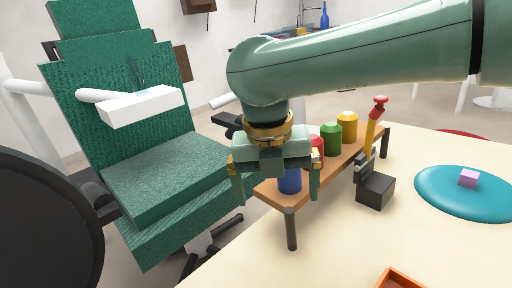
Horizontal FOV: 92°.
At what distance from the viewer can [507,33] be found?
0.479 ft

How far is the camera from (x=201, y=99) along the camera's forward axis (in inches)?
161.03

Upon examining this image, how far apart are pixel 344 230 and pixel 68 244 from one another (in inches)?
27.52

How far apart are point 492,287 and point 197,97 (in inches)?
156.21

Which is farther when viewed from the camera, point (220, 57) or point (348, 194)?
point (220, 57)

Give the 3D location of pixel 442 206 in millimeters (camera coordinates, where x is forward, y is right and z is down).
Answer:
(631, 477, 160)

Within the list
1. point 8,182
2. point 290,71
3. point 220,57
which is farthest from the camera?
point 220,57

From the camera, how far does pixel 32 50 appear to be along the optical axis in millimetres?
2582

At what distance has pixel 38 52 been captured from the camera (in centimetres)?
261.7

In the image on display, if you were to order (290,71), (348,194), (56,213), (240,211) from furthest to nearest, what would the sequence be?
1. (240,211)
2. (348,194)
3. (56,213)
4. (290,71)

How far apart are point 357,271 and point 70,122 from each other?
4.554 feet

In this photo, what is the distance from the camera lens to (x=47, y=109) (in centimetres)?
279.0

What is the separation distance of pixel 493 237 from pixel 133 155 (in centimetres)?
157.3

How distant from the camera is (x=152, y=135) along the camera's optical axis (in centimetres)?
152.5

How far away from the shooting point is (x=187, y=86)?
3.862m

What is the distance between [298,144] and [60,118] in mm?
3485

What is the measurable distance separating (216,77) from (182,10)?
111.5 cm

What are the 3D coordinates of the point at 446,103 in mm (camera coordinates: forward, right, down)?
(3207, 2474, -526)

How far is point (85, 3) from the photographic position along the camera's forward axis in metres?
1.160

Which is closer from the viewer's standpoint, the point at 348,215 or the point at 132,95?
the point at 348,215

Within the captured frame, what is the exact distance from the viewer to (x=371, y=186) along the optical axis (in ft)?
2.165

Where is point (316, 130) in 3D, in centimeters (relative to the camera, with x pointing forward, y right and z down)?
(288.2, 70.6, -15.8)

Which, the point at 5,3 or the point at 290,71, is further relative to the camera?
the point at 5,3
